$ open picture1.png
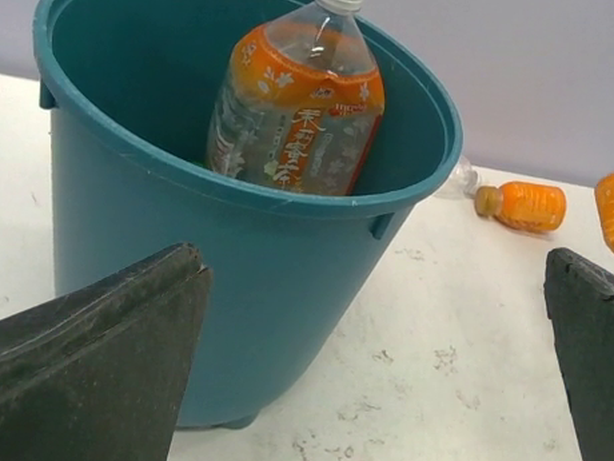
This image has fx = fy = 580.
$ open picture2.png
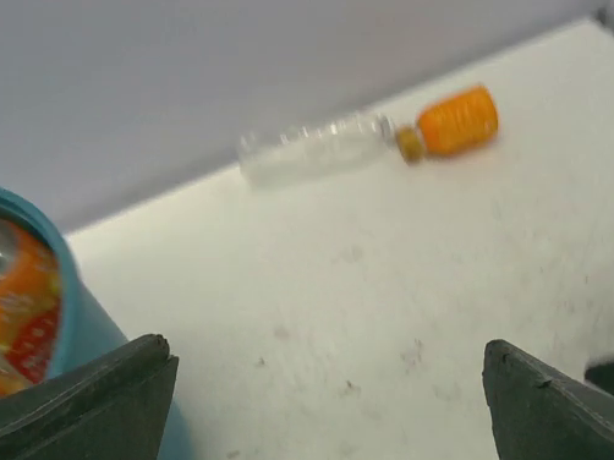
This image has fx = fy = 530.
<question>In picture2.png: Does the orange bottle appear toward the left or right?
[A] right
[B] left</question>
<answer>[A] right</answer>
